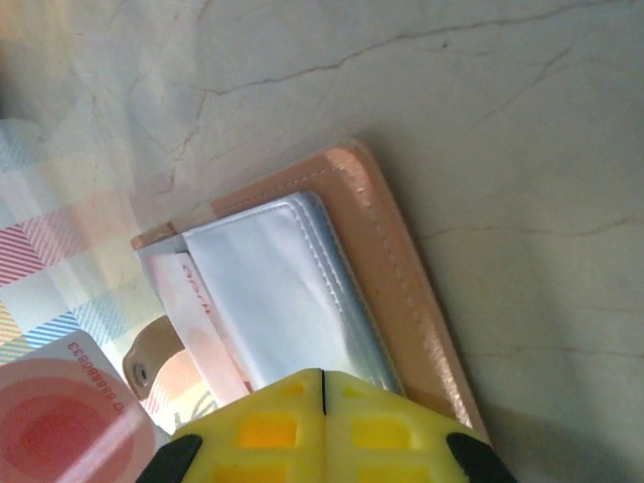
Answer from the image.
3D distance between the surface at x=324, y=214 and the surface at x=276, y=331 (mm): 40
camera range to the surface at x=276, y=331 (mm): 101
the surface at x=101, y=334 depth estimate (mm): 498
the surface at x=539, y=430 depth estimate (mm): 71
